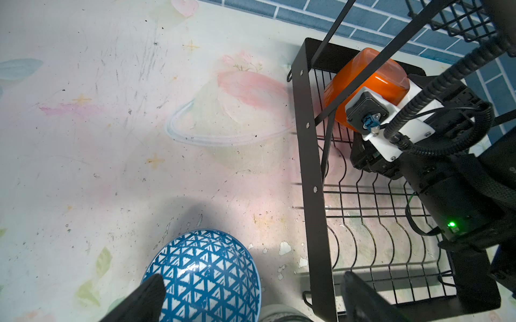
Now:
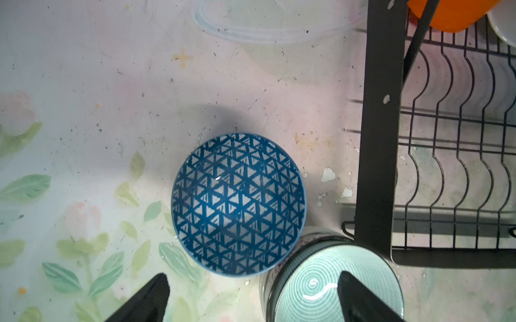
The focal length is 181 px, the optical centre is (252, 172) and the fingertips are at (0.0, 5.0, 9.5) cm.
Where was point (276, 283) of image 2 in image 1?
out of view
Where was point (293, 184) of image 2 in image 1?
[249, 270]
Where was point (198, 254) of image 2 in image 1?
out of view
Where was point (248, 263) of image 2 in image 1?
out of view
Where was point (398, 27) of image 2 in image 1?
[313, 139]
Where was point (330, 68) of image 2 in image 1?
[275, 160]
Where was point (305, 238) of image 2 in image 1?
[264, 321]
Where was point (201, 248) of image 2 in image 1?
out of view
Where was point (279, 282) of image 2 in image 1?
out of view
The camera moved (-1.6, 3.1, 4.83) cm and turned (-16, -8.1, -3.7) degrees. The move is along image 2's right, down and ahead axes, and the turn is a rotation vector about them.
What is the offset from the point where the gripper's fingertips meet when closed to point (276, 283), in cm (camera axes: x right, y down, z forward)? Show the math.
In image 1: out of view, so can't triangulate
Depth ≈ 14.8 cm
Right of the camera ≈ 2.0 cm
Down from the camera ≈ 8.5 cm
From the fingertips = (right, down, depth) - fingertips = (2.0, 8.5, 14.8) - (0.0, 5.0, 9.5) = (2.0, 3.5, 5.3) cm
If I closed now, would that point be between the fingertips? no
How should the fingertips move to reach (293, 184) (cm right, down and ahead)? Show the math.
In image 1: (249, 270)
Lens distortion: small, but non-square pixels can throw off triangulation
Depth ≈ 16.6 cm
Right of the camera = (x - centre x) · depth / focal length = (293 - 252) · 16.6 / 181 = 3.8 cm
Down from the camera = (y - centre y) · depth / focal length = (184 - 172) · 16.6 / 181 = 1.1 cm
From the fingertips = (right, down, depth) - fingertips = (3.8, 1.1, 16.6) - (0.0, 5.0, 9.5) = (3.8, -3.9, 7.1) cm
If I closed now, would that point be between the fingertips? no
